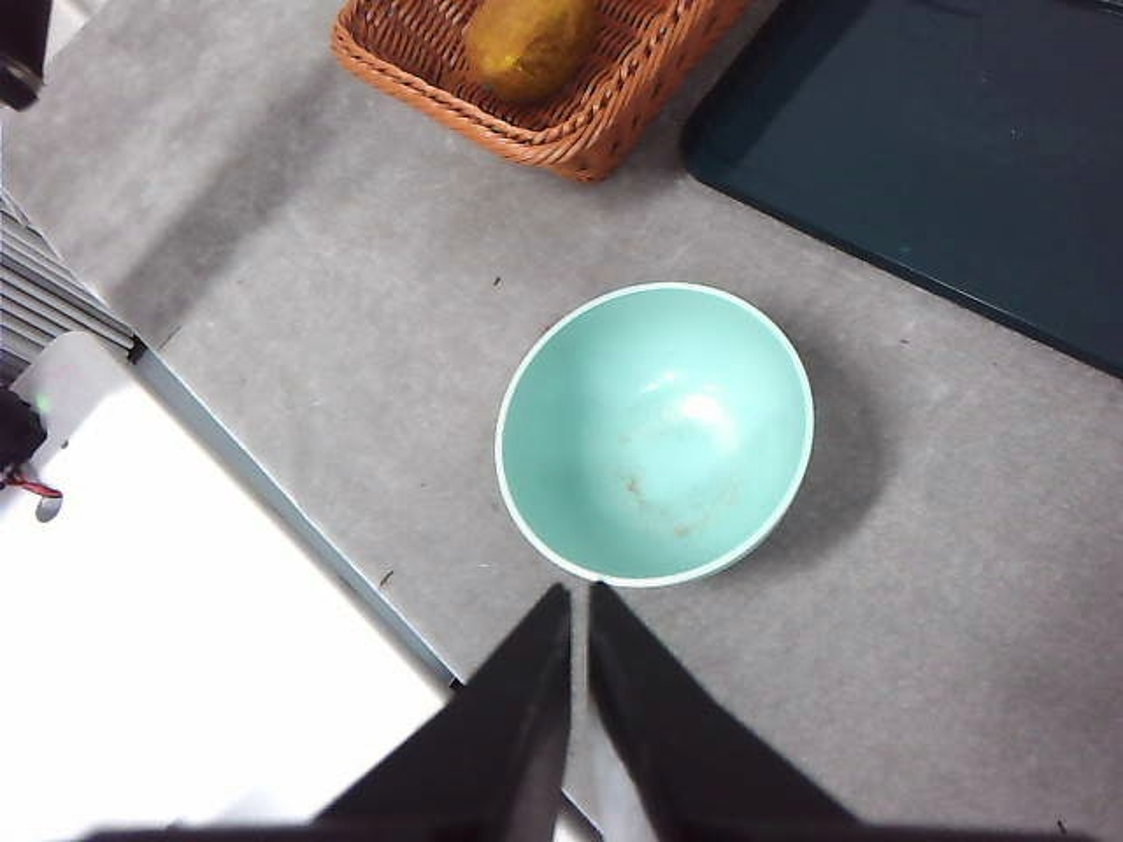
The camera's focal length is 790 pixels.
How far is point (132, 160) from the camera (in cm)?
55.2
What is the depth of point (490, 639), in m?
0.341
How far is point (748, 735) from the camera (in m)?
0.079
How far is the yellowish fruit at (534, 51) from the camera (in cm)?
41.1
